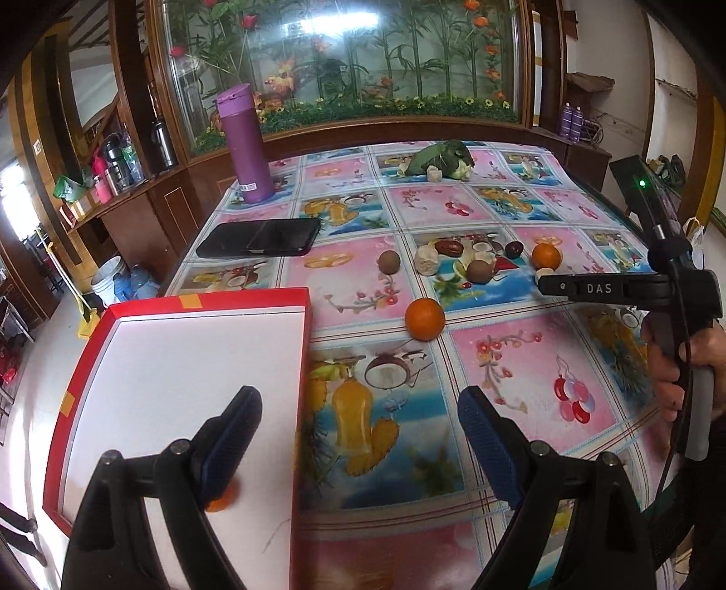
Which direction, left or right, would the black phone near (x=263, y=236) need to go to end up on the other side of the orange near (x=424, y=318) as seen by the camera?
Options: right | left
right
To shift a zoomed-in viewing window from the purple flask near (x=235, y=103) over to the orange near (x=424, y=318), would the window move left or right?
Options: left | right
right
To make the orange near (x=424, y=318) as far from the camera as the black phone near (x=263, y=236), which way would the orange near (x=424, y=318) need to move, away from the camera or toward the camera?
Options: away from the camera | toward the camera
away from the camera
Of left or right, which half of the picture lacks the purple flask near (x=235, y=103)?
Options: right | left
right
